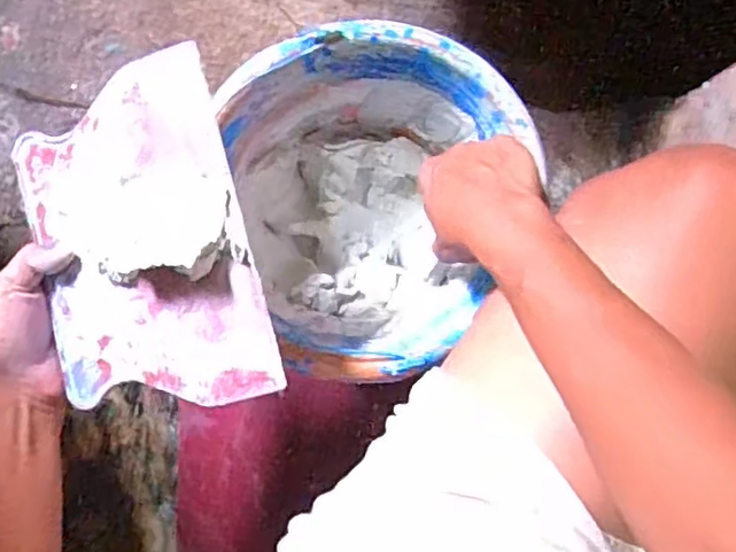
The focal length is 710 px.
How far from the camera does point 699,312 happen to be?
0.378 metres

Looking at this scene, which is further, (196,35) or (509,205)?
(196,35)

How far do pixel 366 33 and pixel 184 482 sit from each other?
1.410ft

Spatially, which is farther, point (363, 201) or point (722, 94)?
point (363, 201)

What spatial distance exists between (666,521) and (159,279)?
0.297 metres

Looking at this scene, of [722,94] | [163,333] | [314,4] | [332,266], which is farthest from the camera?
[314,4]

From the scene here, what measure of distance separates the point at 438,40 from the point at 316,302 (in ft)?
0.744

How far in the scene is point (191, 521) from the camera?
0.653 metres

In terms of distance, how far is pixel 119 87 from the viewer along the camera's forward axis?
42.6cm

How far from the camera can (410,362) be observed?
0.474m

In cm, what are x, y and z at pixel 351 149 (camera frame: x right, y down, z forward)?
(-1.4, -10.9, 60.4)

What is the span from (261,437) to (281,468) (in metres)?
0.034

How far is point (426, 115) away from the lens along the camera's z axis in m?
0.588

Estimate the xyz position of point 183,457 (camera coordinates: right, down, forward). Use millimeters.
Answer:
(-170, 167, 656)

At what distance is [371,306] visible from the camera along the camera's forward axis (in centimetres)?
58.7

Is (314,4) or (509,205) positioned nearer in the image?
(509,205)

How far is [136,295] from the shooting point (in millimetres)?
431

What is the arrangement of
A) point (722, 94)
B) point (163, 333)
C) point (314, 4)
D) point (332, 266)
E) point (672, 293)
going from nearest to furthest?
point (672, 293) → point (163, 333) → point (722, 94) → point (332, 266) → point (314, 4)

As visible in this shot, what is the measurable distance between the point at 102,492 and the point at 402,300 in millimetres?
330

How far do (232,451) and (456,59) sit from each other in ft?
1.324

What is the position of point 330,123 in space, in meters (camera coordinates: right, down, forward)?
(-0.033, -0.131, 0.600)

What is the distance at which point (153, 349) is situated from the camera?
1.411 feet

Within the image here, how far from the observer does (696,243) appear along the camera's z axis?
1.249 ft
